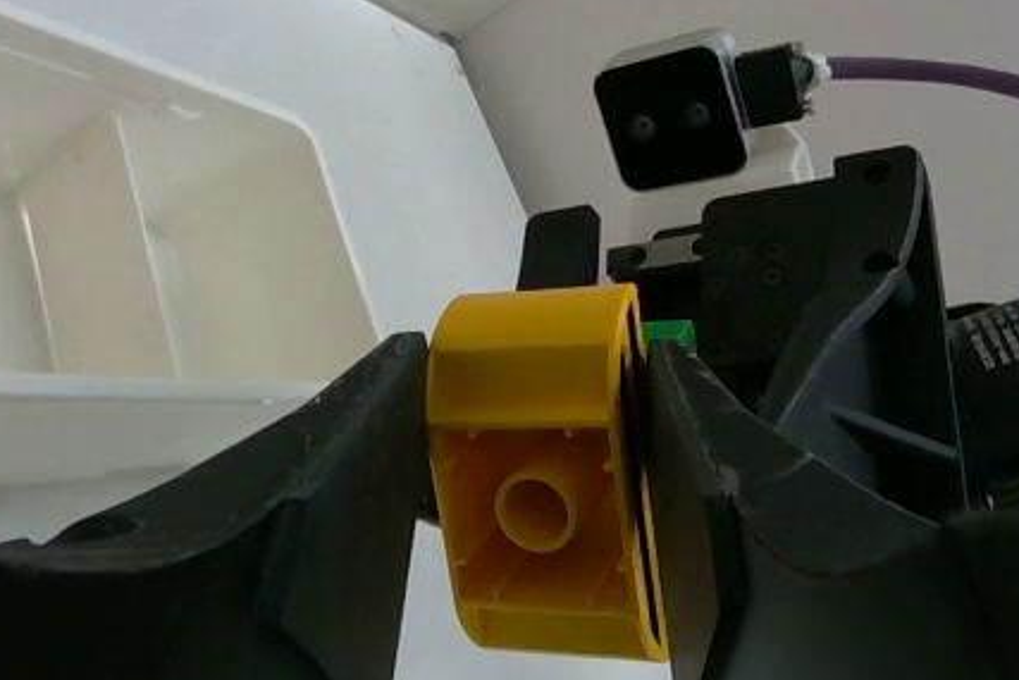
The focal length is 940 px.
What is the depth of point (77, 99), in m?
0.35
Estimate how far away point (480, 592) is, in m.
0.15
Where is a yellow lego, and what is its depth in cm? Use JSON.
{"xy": [542, 492], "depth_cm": 14.6}
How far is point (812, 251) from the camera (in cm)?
24.0
